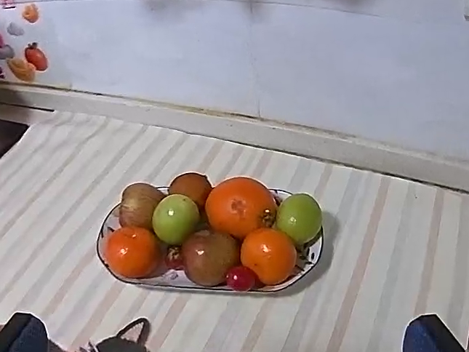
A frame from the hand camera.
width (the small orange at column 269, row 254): 6.2 cm
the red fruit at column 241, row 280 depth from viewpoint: 47.2 cm
